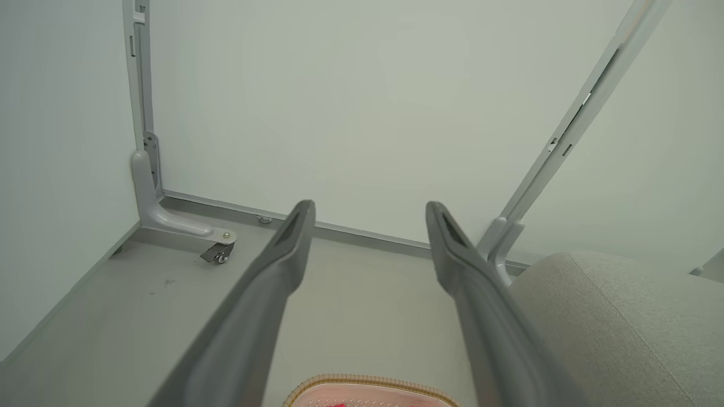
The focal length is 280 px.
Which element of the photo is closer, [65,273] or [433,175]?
[65,273]

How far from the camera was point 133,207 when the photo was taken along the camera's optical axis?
0.555 m

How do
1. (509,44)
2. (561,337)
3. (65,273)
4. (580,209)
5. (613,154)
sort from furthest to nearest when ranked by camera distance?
1. (580,209)
2. (613,154)
3. (509,44)
4. (561,337)
5. (65,273)

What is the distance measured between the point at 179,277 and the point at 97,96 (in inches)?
15.23

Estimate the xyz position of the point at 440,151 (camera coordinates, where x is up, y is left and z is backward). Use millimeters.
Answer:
(111, -193, -685)

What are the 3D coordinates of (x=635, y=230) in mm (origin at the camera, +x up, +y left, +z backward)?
(-113, -885, -859)

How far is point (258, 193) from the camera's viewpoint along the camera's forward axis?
0.716m

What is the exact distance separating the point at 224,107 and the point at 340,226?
41.7 centimetres

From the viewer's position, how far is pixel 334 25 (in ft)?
1.730

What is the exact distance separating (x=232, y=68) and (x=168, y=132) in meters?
0.219

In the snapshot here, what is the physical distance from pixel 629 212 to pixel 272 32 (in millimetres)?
1100

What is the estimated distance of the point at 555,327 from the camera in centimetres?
49.9

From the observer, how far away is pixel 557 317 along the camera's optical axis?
0.499 metres

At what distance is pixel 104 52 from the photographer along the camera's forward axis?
15.26 inches

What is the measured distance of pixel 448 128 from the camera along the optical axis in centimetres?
65.4

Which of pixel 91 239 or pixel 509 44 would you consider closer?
pixel 91 239

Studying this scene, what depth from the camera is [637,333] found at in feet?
1.314

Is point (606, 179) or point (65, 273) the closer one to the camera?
point (65, 273)

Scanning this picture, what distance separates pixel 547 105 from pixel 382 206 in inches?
18.33

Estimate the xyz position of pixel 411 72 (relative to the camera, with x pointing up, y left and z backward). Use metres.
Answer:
(0.260, -0.105, -0.582)

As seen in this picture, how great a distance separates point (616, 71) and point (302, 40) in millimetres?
697

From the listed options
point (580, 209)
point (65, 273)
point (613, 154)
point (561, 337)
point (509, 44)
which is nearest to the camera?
point (65, 273)

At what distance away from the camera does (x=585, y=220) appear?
0.829 metres
